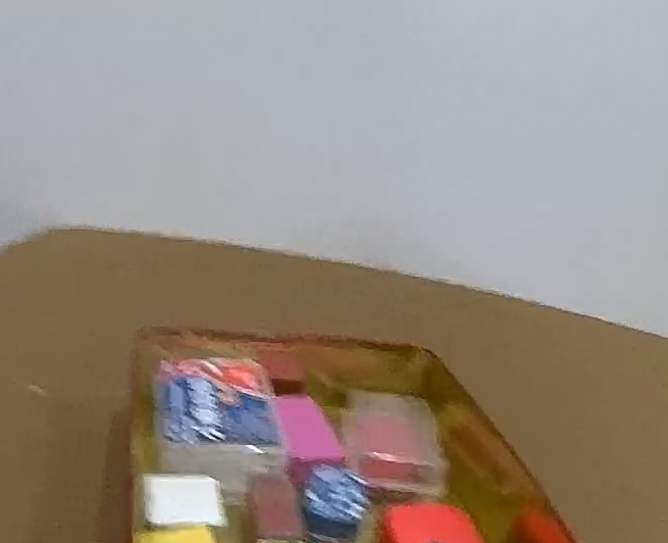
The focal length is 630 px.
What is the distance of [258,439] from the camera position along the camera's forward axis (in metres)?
0.279

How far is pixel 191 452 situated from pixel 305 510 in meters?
0.057

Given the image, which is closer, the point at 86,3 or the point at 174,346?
the point at 174,346

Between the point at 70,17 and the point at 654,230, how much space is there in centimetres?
67.9

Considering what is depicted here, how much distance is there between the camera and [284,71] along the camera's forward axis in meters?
0.630

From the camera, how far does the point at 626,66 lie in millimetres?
613

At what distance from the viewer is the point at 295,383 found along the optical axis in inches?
14.73

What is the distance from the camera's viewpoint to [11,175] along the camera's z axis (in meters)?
0.664

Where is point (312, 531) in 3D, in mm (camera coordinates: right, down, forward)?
(-6, 110, 255)

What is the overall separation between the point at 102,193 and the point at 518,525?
0.571 m

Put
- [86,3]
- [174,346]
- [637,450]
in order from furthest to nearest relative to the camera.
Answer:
[86,3]
[637,450]
[174,346]

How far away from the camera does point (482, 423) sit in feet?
1.012

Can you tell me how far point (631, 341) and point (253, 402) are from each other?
50.5cm

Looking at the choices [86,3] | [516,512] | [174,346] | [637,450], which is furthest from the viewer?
[86,3]

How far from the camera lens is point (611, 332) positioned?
650 millimetres

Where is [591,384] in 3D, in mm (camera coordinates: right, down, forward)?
(230, 83, 516)

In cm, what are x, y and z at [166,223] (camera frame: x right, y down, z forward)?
(-18.4, -5.6, 68.6)

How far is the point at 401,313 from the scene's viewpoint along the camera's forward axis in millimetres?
577

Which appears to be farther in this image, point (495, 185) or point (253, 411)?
point (495, 185)

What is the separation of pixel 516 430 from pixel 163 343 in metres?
0.247

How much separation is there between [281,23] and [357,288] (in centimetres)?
27.7

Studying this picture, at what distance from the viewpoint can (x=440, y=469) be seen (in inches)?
12.38
